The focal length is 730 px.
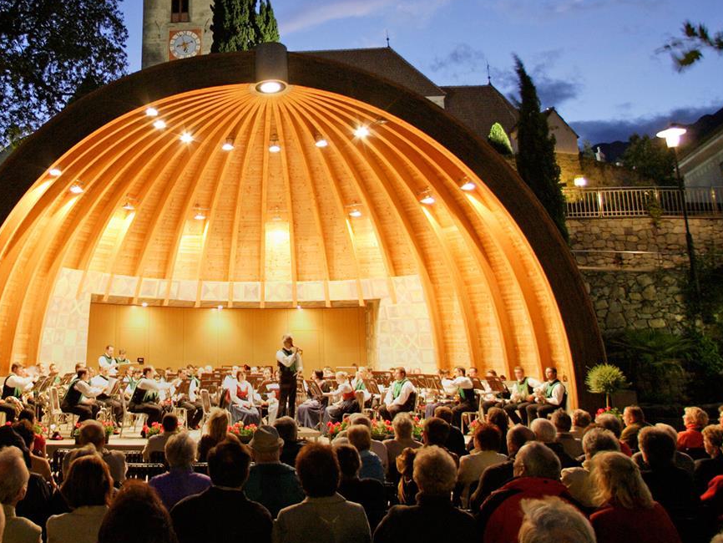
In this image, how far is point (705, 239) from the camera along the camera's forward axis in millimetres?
18521

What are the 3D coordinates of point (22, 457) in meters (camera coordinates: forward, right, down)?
(3.33, -1.61, 0.88)

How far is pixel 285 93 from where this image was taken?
13.1 meters

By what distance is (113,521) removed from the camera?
6.99 feet

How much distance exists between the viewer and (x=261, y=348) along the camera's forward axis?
17.6m

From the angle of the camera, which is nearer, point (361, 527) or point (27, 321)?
point (361, 527)

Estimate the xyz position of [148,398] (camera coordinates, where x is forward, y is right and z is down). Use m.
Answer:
(12.22, -3.68, 2.12)

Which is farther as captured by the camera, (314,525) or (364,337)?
(364,337)

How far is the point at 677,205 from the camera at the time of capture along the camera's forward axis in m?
19.4

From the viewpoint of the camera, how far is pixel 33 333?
45.9ft

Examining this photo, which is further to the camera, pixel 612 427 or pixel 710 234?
pixel 710 234

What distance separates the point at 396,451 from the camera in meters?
6.56

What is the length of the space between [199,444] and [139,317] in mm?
10933

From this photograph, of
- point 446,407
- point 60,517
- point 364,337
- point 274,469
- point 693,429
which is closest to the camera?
point 60,517

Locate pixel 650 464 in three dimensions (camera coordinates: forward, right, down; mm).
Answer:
(4995, 1661, 1119)

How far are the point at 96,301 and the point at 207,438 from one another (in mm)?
11295

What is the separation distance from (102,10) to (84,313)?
6897mm

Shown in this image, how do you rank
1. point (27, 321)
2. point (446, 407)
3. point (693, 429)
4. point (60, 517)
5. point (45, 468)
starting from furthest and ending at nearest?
point (27, 321), point (446, 407), point (693, 429), point (45, 468), point (60, 517)

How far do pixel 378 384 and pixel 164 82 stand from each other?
7371 millimetres

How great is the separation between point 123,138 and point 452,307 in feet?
25.7

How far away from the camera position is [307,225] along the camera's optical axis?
16978mm

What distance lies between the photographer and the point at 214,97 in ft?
42.4

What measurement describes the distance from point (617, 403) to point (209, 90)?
26.5 ft
